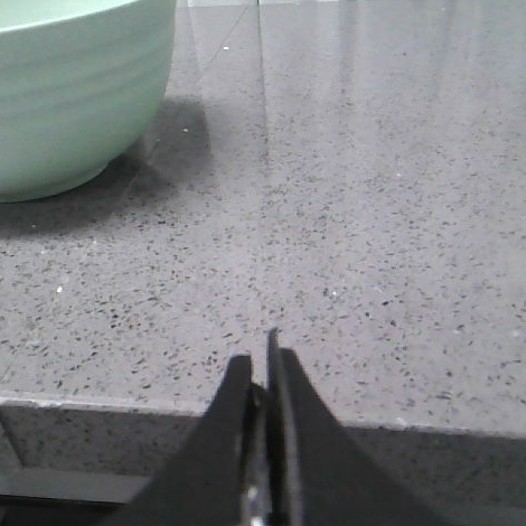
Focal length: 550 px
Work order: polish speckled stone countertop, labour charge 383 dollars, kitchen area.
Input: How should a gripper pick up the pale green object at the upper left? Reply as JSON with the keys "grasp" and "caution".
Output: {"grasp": "pinch the rim with one finger inside and one outside", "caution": "grip gently and keep it level while lifting"}
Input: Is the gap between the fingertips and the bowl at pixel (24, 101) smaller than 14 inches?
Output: Yes
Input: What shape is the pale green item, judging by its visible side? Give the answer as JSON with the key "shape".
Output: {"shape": "round with curved sides"}
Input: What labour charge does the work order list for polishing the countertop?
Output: 383 dollars
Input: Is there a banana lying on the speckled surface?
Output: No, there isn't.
